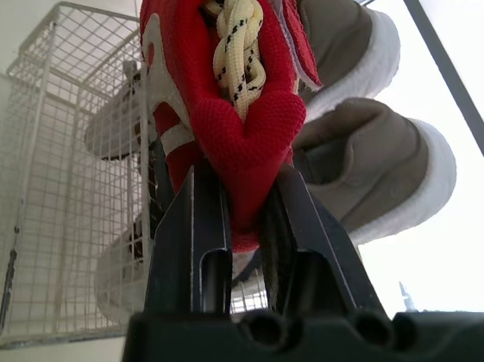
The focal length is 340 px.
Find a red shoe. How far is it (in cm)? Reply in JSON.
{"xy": [251, 58], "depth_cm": 8.1}
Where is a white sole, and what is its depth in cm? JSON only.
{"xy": [372, 75], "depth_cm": 27.8}
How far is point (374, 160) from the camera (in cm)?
20.6
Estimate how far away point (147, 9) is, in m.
0.119
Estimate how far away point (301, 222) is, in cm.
6.5
